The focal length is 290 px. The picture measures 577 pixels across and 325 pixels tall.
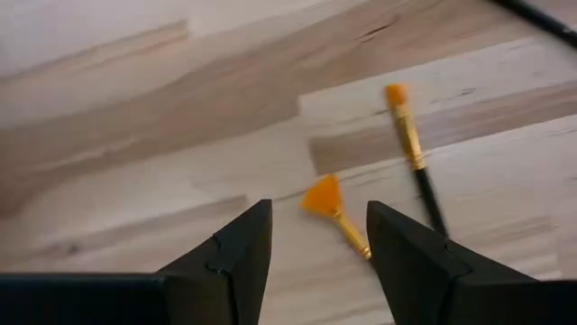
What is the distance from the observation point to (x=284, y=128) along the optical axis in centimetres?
15.9

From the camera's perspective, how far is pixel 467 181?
0.158m

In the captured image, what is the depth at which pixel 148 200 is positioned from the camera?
6.47 inches

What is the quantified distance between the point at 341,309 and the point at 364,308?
1.3 centimetres

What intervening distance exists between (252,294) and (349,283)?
0.339 feet

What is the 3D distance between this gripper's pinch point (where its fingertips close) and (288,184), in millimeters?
54

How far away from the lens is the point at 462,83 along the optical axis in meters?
0.154

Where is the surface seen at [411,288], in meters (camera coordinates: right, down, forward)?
(0.029, 0.029, 0.068)

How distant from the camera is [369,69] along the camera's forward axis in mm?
154

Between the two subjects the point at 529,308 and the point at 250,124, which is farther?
the point at 250,124

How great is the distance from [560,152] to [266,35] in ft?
0.556

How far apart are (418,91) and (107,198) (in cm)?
18.2

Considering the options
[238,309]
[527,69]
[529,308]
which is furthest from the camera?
[527,69]

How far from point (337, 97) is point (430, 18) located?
2.48 inches

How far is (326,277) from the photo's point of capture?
166 millimetres

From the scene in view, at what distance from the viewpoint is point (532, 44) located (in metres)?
0.151

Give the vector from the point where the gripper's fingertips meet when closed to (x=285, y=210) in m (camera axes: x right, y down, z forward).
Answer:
(-0.013, 0.006, 0.053)

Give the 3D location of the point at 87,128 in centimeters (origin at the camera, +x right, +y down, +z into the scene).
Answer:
(-11.4, -2.0, 16.2)

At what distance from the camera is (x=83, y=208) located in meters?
0.166

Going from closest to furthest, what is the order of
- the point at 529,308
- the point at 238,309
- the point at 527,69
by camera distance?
1. the point at 529,308
2. the point at 238,309
3. the point at 527,69

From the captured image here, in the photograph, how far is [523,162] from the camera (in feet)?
0.513

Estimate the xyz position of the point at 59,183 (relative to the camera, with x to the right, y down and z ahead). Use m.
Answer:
(-0.132, 0.011, 0.165)

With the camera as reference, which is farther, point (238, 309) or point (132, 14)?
point (132, 14)

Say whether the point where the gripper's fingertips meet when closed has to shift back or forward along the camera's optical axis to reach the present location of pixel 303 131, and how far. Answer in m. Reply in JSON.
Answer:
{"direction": "forward", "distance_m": 0.049}

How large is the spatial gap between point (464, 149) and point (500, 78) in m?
0.041

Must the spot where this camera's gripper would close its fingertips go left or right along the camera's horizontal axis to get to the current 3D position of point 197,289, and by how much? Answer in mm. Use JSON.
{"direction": "left", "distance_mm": 24}

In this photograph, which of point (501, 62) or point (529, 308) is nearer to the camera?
point (529, 308)
